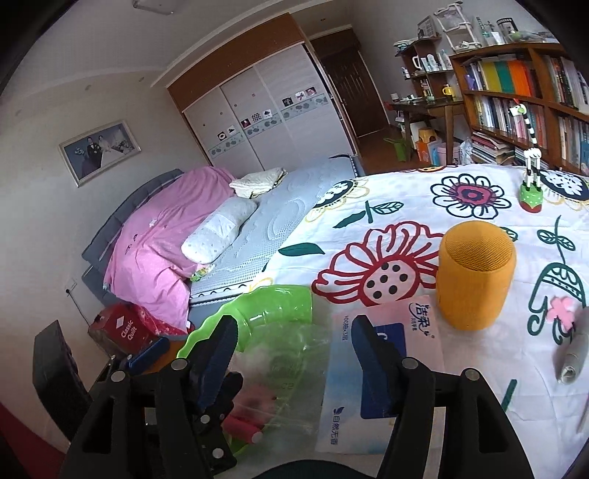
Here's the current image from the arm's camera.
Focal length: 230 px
> If I'm looking through this camera, how far away is the spot at pixel (152, 89)? Answer in meters. Use a full sentence.
The camera sees the spot at pixel (152, 89) at a depth of 2.29 metres.
> If I'm looking through this camera, how far away is the spot at pixel (193, 165)? Answer in meters. Use a full sentence.
The camera sees the spot at pixel (193, 165) at a depth of 3.10 metres.
> If I'm looking through this camera, how far away is the spot at pixel (397, 161)? Answer in meters. Use a full sentence.
The camera sees the spot at pixel (397, 161) at a depth of 2.39 metres.
> If I'm looking through this camera, how far away is the spot at pixel (307, 71)? Answer in meters. Use a full sentence.
The camera sees the spot at pixel (307, 71) at a depth of 2.42 metres.
> If I'm looking through this camera, how far away is the spot at pixel (369, 416)? Answer in meters. Use a full sentence.
The camera sees the spot at pixel (369, 416) at a depth of 0.11 metres.
> If I'm looking through this camera, how far away is the spot at pixel (179, 379)? Answer in meters. Use a full sentence.
The camera sees the spot at pixel (179, 379) at a depth of 0.06 metres.
> What depth would a depth sensor at the camera report for the spot at pixel (251, 159)? Answer in meters. Use a full sentence.
In this image, the depth of the spot at pixel (251, 159) is roughly 3.41 metres.
> Distance, the spot at pixel (193, 165) to the spot at pixel (251, 159)? Answer in meters. Use a full sentence.
The Euclidean distance from the spot at pixel (193, 165) to the spot at pixel (251, 159) measures 0.94 metres.
